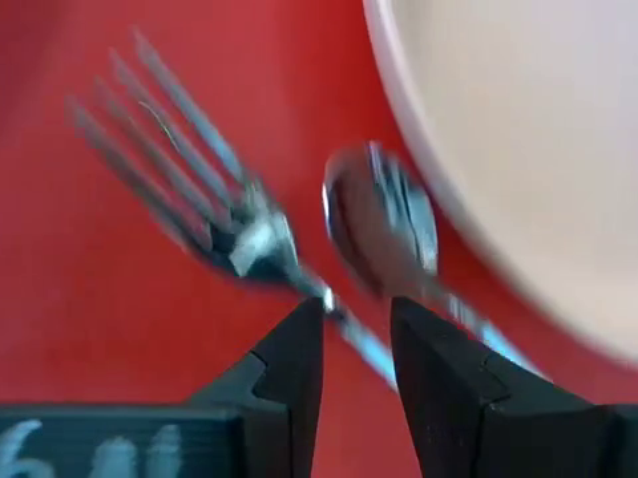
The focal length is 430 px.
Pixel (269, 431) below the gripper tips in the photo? Yes.
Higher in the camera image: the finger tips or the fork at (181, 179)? The fork at (181, 179).
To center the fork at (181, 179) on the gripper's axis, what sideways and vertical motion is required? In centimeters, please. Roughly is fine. Left 5 centimeters, then up 3 centimeters.
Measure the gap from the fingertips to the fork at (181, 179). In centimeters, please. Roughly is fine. 6 centimeters.
